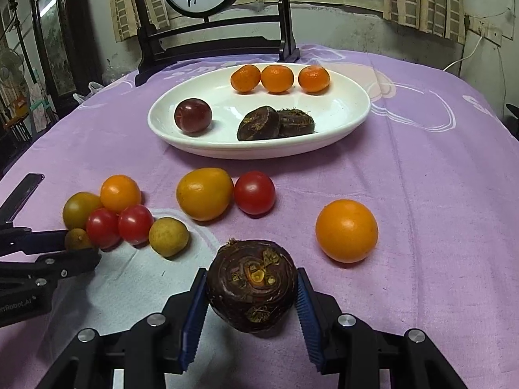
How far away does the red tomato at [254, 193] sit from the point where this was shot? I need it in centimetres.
16.4 cm

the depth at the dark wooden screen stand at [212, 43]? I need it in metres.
0.429 m

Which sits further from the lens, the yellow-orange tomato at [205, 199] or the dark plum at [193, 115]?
the dark plum

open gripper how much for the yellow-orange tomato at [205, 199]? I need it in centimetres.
4.0 cm

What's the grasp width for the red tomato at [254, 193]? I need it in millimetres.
29 mm

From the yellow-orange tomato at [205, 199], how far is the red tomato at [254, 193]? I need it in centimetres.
3.3 cm

